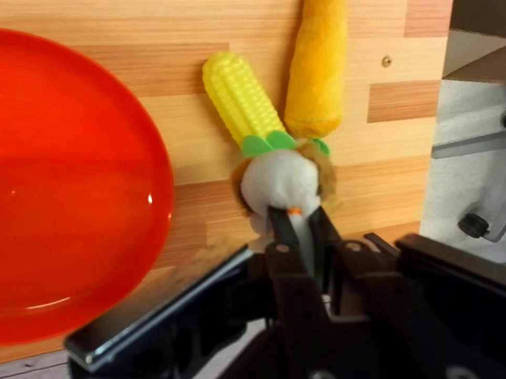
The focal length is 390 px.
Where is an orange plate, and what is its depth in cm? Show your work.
Pixel: (25, 184)
Edge pixels: (35, 37), (35, 340)
Size in the image = 340 - 37 = 303 px
Physical size ≈ 18.2 cm
Distance from the camera = focal length × physical size / size in the image = 390 × 18.2 / 303 = 23.4 cm
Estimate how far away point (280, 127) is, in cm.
24.0
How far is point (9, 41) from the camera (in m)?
0.20
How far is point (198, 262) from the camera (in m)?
0.12
